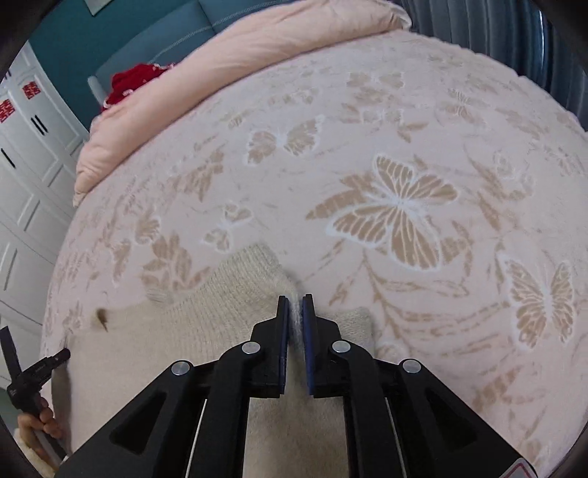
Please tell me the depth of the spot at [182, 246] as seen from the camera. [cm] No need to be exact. 26 cm
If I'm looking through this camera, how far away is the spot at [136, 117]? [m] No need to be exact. 0.56 m
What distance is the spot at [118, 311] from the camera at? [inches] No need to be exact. 9 in
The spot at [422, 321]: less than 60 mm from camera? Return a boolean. false
